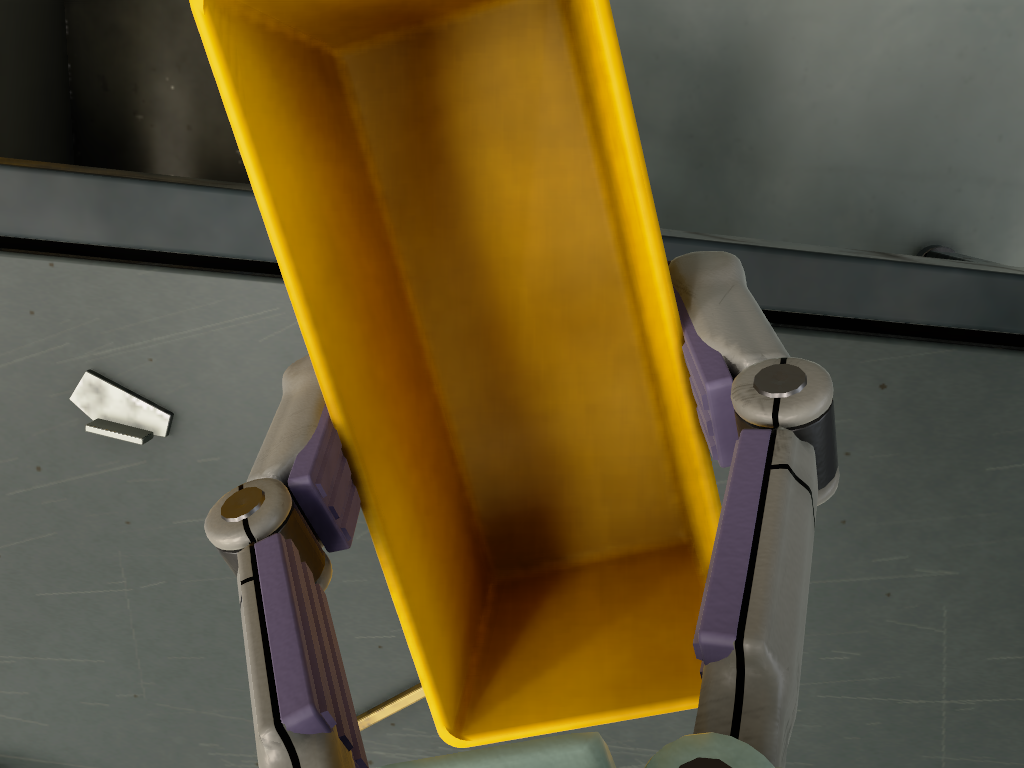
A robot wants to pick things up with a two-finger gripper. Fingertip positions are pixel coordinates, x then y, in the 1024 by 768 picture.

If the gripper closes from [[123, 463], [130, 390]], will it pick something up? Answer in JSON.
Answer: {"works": true}

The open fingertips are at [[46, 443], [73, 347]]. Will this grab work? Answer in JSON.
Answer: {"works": false, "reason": "misses"}

